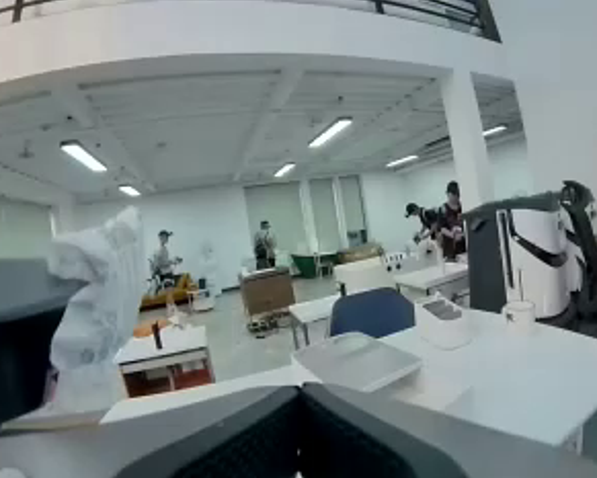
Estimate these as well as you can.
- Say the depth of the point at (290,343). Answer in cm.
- 354.1 cm.
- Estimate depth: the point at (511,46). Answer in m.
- 2.506 m.
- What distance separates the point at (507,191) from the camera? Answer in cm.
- 466.0 cm.
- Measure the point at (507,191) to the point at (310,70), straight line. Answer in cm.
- 406.8 cm.
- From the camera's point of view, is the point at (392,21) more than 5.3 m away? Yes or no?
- No.
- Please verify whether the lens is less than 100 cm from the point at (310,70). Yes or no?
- No.
